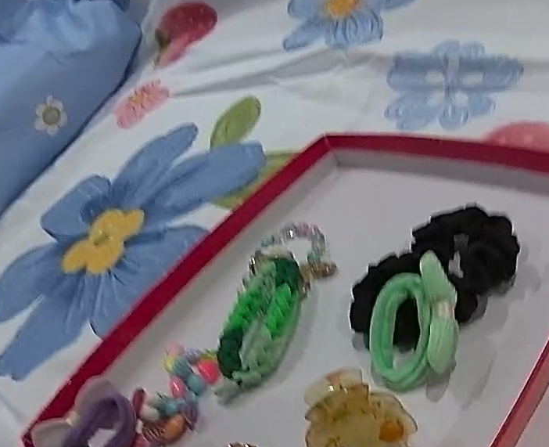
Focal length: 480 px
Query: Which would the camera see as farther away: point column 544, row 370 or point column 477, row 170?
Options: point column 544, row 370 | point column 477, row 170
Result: point column 477, row 170
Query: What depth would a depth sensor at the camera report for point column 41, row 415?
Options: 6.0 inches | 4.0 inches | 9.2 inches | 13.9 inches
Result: 9.2 inches
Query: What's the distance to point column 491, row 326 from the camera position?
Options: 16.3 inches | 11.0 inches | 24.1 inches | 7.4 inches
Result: 7.4 inches
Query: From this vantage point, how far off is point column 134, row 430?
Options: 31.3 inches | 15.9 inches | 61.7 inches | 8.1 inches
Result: 8.1 inches
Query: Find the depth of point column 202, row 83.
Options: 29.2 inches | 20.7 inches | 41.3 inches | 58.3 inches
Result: 20.7 inches
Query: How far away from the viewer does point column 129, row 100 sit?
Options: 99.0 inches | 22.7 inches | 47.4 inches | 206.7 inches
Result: 22.7 inches
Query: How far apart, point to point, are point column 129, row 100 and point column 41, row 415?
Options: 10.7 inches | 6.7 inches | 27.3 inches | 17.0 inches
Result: 17.0 inches
